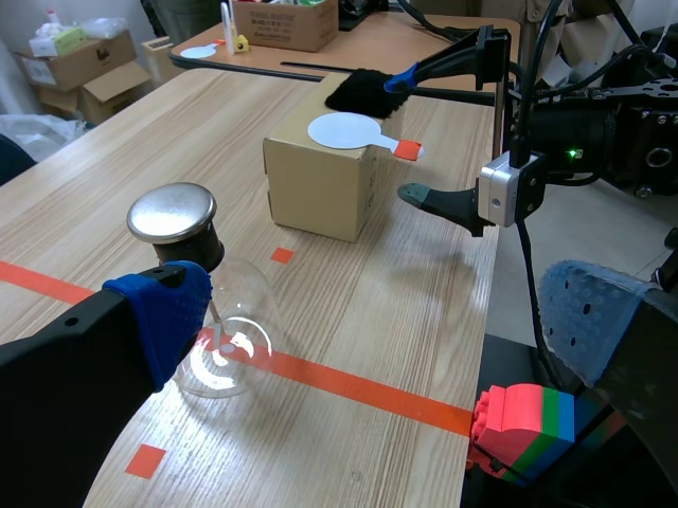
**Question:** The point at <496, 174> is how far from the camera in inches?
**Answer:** It's 11.3 inches away.

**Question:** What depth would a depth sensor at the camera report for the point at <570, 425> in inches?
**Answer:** Its depth is about 9.9 inches.

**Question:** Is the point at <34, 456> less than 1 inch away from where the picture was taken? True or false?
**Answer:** False

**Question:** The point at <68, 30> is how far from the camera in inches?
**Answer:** It's roughly 72.4 inches from the lens.

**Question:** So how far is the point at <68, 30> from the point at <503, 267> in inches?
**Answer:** Somewhere around 83.2 inches.

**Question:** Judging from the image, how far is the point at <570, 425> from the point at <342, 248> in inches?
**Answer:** Estimated: 10.2 inches.

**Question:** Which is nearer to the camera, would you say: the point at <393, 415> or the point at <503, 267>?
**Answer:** The point at <393, 415>.

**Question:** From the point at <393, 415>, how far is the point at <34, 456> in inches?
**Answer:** Straight line: 10.8 inches.

